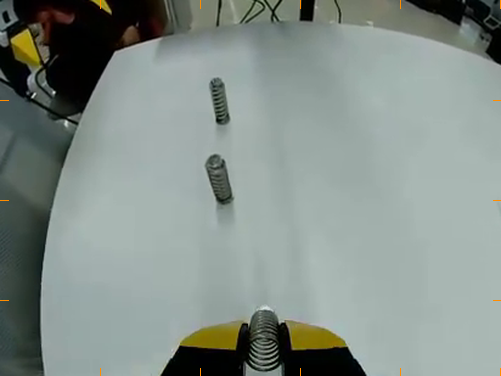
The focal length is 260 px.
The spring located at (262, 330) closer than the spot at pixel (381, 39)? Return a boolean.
True
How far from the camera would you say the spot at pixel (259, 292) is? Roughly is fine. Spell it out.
One hundred ninety-four millimetres
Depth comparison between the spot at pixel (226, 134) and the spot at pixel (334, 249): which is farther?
The spot at pixel (226, 134)
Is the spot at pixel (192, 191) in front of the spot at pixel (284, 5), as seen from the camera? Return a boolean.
True
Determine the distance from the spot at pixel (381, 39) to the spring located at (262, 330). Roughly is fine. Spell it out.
Five hundred fifty-three millimetres
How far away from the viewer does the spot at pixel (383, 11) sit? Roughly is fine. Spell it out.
Two thousand three hundred ninety-six millimetres
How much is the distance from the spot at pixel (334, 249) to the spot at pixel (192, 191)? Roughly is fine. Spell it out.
One hundred forty-three millimetres
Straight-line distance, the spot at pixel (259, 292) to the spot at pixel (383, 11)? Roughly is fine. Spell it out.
Three thousand six hundred forty-seven millimetres
